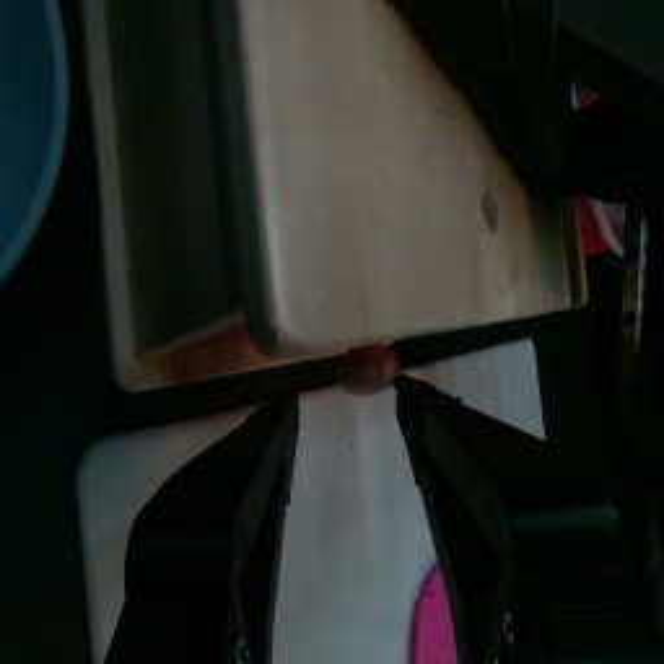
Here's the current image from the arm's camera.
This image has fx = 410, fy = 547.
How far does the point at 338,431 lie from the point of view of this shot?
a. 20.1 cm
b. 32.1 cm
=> a
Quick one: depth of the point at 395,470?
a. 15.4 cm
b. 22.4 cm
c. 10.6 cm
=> b
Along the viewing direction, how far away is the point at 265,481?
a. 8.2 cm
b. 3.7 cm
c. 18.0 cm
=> a
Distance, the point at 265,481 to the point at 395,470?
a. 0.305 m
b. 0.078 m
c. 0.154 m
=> c
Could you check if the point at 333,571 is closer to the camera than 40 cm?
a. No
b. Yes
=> b
